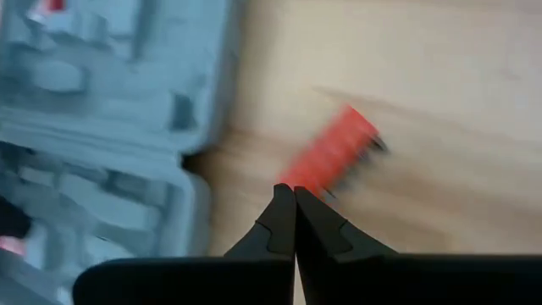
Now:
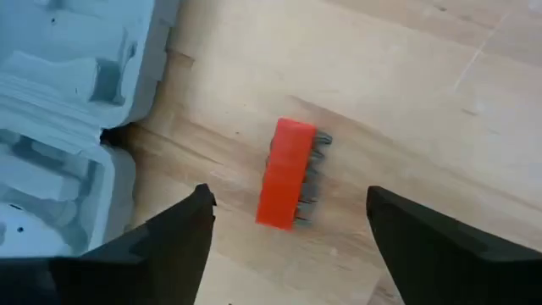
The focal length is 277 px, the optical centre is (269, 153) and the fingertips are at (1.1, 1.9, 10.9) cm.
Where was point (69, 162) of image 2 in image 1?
[149, 192]
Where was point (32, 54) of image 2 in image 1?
[116, 97]
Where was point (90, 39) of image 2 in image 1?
[163, 77]
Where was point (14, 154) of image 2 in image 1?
[102, 190]
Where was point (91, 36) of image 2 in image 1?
[163, 74]
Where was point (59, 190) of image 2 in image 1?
[142, 218]
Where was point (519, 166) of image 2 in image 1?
out of view
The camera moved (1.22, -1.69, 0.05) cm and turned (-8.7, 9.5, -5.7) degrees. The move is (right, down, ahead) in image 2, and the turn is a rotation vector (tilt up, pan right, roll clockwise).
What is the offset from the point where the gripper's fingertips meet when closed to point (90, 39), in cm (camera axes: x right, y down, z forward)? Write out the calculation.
In image 1: (163, 77)
Lens distortion: small
Corrected for the turn = (163, 77) rotated by (8.7, -9.5, 5.7) degrees = (109, 6)
Shift in y = 6 - 39 = -33 px
Pixels from centre = 6 - 153 = -147 px
Depth = (focal length · move down - pixels from centre · move ahead) / shift = (277 · (-1.69) - (-147) · 0.05) / (-33) = (-468.13 - (-7.35)) / (-33) = -460.78 / (-33) = 14.0 cm
Right of the camera ≈ -9.2 cm
Down from the camera ≈ -5.8 cm
Offset = (right, down, depth) - fingertips = (-9.2, -5.8, 14.0) - (1.1, 1.9, 10.9) = (-10.3, -7.7, 3.1) cm
Between the fingers? no
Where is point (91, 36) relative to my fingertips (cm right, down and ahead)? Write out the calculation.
In image 1: (163, 74)
Lens distortion: small
Corrected for the turn = (163, 74) rotated by (8.7, -9.5, 5.7) degrees = (109, 3)
Shift in y = 3 - 36 = -33 px
Pixels from centre = 3 - 153 = -150 px
Depth = (focal length · move down - pixels from centre · move ahead) / shift = (277 · (-1.69) - (-150) · 0.05) / (-33) = (-468.13 - (-7.5)) / (-33) = -460.63 / (-33) = 14.0 cm
Right of the camera ≈ -9.2 cm
Down from the camera ≈ -6.0 cm
Offset = (right, down, depth) - fingertips = (-9.2, -6.0, 14.0) - (1.1, 1.9, 10.9) = (-10.3, -7.9, 3.1) cm
Between the fingers? no
